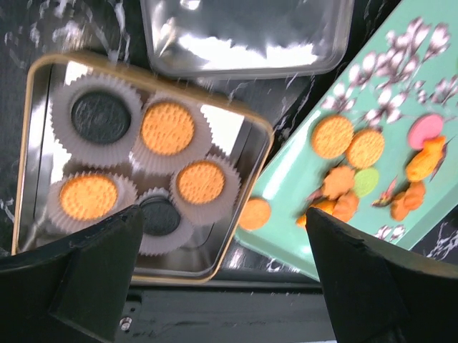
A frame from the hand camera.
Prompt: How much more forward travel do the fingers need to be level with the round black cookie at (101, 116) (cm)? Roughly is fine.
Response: 10 centimeters

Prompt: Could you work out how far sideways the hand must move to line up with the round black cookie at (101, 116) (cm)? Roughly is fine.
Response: Left: 11 centimeters

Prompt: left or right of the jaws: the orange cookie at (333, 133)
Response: Right

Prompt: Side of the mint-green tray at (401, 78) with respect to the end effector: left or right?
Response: Right

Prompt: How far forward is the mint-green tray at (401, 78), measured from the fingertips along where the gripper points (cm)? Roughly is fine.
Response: 20 centimeters

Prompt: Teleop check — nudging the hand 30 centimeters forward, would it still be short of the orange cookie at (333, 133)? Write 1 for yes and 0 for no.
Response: 0

